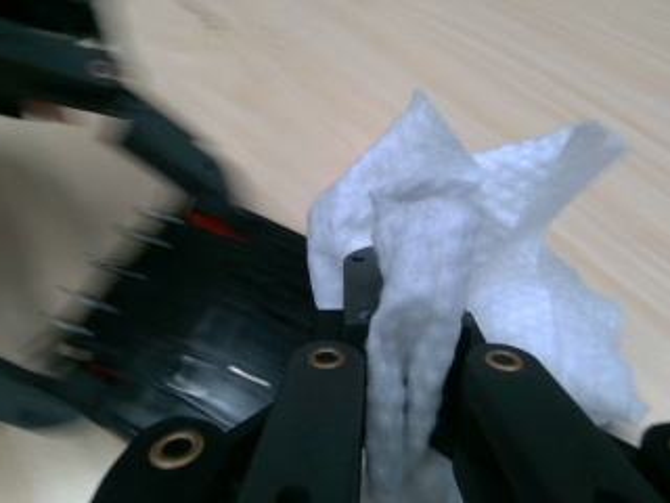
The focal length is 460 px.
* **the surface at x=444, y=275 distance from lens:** 0.076 meters
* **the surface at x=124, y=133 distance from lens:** 0.121 meters
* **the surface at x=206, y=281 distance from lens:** 0.126 meters
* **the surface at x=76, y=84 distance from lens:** 0.113 meters
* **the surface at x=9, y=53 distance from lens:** 0.105 meters
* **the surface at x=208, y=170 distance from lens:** 0.128 meters
